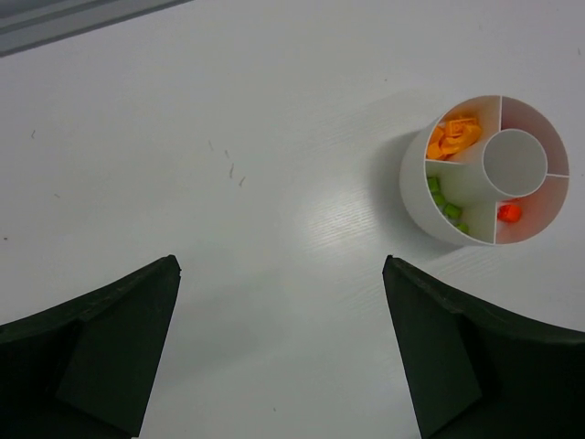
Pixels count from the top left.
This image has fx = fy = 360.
Find the distance between point (141, 180) and the camera. 0.408 m.
Tell me how far into the scene point (220, 155) sits, measured from the camera. 0.416 m.
Could you estimate how far point (134, 273) is from the camera? 0.124 m.
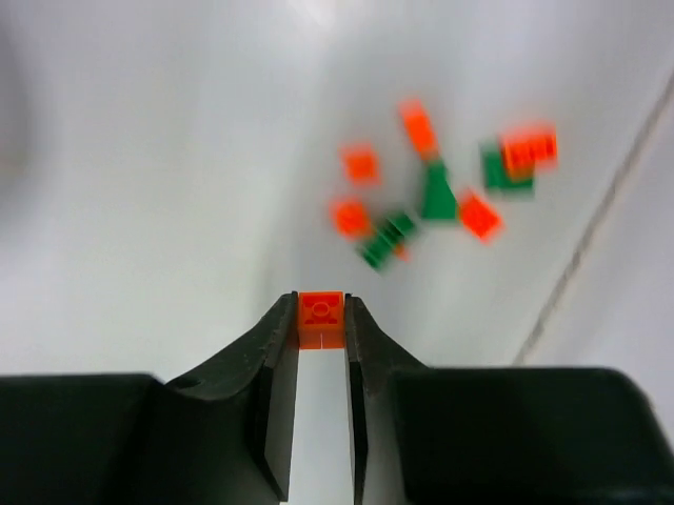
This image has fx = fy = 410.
Find the distance between point (317, 442) and the camera. 0.310 m.
Tell me how far into the scene point (476, 193) sits, measured from the camera. 0.221 m.
Could you estimate how far point (377, 304) is from the camera? 0.255 m.
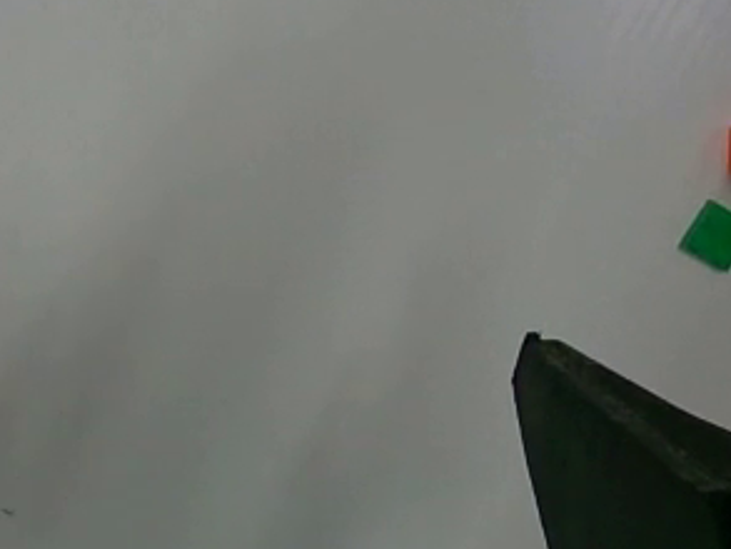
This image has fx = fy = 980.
Find the distance between point (148, 340) and the camera. 0.276 m.
Tell me how far into the scene point (130, 515) sits, measured from the camera. 0.291 m.
Could you estimate how far point (657, 405) is from the camera? 0.117 m.
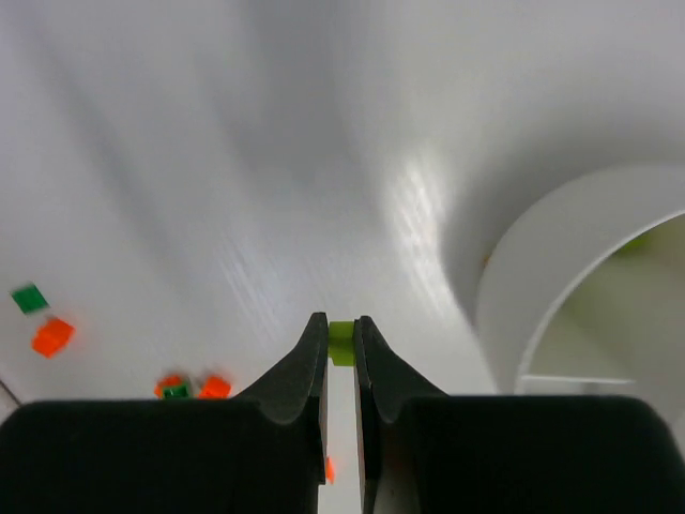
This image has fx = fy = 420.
Find the distance between point (297, 388) and the camera. 0.084 m.
Tell me how far into the scene point (195, 142) sits, measured from the camera. 0.221 m.
Could you estimate how far point (299, 346) is from the camera? 0.113 m.
